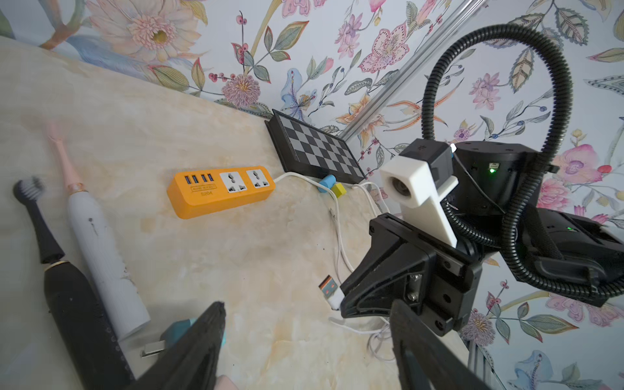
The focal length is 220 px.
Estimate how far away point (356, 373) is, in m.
0.316
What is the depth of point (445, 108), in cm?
68.0
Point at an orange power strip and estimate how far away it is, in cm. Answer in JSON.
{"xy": [220, 190], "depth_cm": 30.0}
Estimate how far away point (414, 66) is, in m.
0.718
